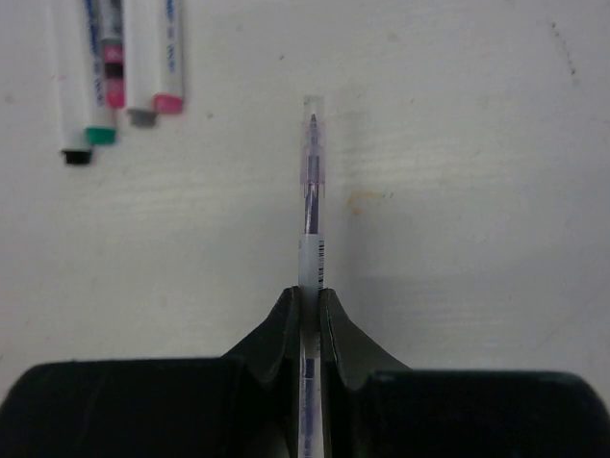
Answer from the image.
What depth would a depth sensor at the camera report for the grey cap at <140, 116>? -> 18 cm
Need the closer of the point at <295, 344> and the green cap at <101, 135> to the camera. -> the point at <295, 344>
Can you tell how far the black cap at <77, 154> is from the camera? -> 19 cm
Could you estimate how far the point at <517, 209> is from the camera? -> 16 cm
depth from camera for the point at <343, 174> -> 17 cm
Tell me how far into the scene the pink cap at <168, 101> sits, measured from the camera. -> 17 cm
